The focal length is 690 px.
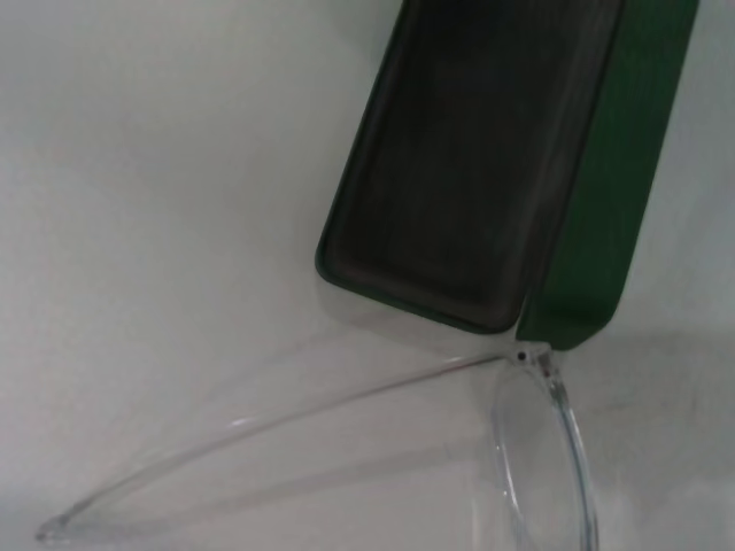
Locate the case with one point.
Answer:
[471, 161]

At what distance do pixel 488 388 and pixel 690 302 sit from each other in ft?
0.26

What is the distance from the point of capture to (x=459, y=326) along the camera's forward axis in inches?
9.01

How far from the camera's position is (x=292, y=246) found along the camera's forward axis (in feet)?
0.77

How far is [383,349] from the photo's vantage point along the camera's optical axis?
235mm

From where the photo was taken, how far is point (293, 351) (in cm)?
23.0

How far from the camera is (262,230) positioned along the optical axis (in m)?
0.23

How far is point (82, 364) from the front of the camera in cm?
21.8

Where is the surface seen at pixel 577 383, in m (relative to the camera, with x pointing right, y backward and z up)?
(0.070, -0.241, -0.037)

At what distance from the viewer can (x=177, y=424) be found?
0.724 ft

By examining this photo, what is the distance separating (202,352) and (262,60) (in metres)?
0.10

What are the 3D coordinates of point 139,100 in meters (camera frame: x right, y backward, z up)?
(-0.077, -0.230, 0.058)

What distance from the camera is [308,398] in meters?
0.23

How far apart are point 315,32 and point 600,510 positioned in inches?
7.49

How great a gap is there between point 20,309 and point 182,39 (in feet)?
0.33
